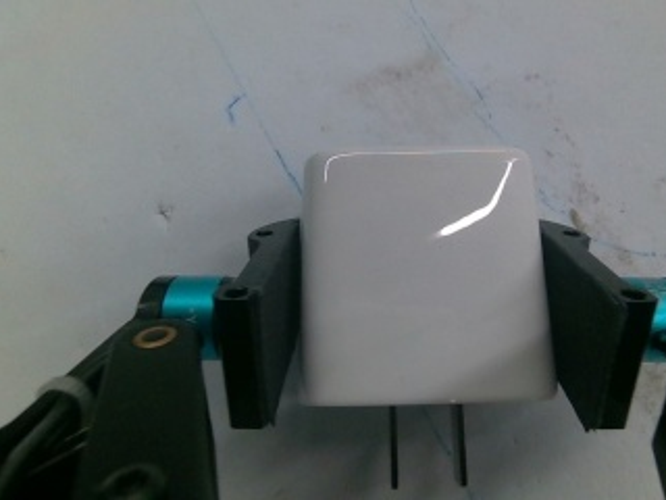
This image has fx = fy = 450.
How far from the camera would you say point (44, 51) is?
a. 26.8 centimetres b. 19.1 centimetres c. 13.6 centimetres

c

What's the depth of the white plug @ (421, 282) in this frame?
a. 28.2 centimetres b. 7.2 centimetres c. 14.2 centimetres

b

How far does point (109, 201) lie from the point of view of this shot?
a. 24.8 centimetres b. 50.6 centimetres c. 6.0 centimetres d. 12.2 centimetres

d

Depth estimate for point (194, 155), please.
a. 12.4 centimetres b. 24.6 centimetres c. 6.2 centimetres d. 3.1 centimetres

a

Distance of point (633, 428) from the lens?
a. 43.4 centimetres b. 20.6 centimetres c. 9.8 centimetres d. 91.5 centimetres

c

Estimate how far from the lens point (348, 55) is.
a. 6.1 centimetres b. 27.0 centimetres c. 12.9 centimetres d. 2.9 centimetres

c

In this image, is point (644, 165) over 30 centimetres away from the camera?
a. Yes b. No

b

